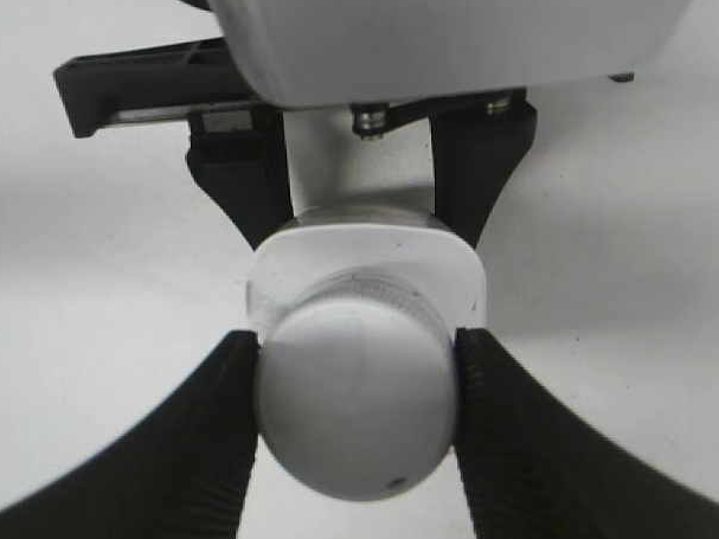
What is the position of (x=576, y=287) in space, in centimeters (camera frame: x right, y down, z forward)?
(8.2, 0.7, 21.9)

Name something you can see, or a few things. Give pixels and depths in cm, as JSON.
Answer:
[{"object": "cap", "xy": [355, 428], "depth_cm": 9.7}]

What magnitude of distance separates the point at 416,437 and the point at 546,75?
59 mm

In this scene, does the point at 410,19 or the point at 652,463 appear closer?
the point at 410,19

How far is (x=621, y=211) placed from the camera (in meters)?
0.21

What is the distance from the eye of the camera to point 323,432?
0.322ft

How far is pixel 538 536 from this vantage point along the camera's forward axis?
0.07 m

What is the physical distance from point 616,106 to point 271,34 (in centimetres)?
16.9

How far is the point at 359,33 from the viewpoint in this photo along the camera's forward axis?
2.87 inches

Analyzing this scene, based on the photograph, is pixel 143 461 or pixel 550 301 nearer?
pixel 143 461

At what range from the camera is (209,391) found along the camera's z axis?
93mm

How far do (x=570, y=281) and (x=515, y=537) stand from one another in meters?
0.15

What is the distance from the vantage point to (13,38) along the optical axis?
22.9cm

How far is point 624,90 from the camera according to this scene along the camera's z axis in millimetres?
204

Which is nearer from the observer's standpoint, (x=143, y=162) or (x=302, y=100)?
(x=302, y=100)

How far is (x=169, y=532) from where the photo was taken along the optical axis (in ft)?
0.22

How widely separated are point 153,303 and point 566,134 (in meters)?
0.18

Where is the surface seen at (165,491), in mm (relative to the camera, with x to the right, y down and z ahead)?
(-23, 26, 69)
